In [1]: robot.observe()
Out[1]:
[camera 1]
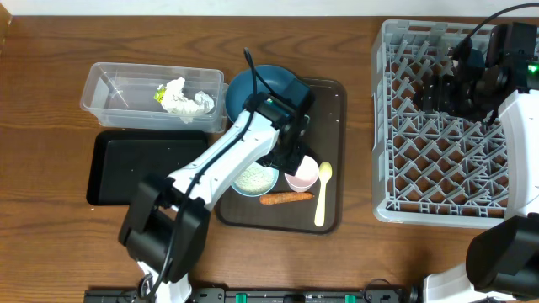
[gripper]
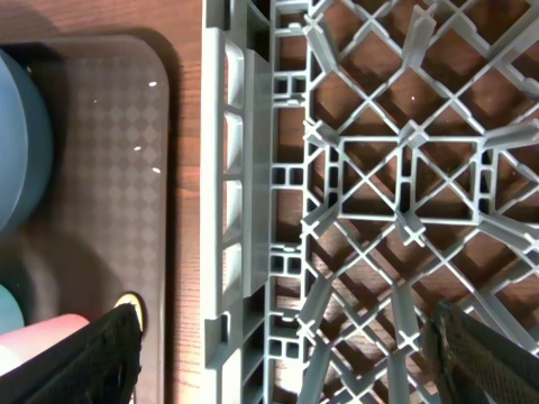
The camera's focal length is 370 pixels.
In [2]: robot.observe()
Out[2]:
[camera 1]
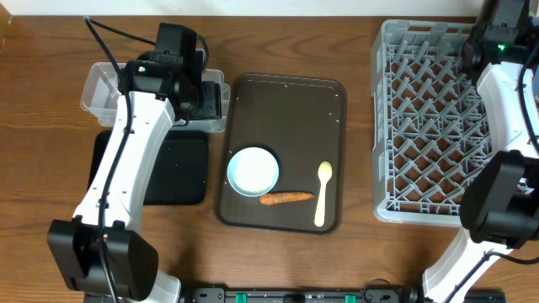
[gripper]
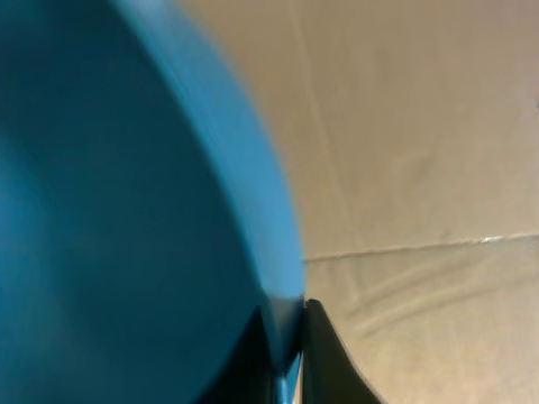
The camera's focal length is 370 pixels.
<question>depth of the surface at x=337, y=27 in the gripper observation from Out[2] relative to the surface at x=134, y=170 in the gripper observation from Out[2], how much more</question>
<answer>0.218 m</answer>
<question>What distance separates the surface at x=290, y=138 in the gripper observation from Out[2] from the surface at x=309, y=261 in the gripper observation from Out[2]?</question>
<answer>0.148 m</answer>
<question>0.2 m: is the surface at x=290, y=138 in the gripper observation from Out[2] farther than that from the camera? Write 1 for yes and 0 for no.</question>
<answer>1</answer>
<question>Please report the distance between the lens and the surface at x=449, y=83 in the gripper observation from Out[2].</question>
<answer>0.316 m</answer>
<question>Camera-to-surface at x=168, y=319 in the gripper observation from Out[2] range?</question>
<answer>0.131 m</answer>
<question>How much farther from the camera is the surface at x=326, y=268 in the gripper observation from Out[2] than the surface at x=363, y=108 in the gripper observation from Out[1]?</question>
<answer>0.187 m</answer>
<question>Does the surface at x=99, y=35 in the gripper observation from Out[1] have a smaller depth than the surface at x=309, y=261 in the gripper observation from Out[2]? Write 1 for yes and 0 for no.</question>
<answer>1</answer>
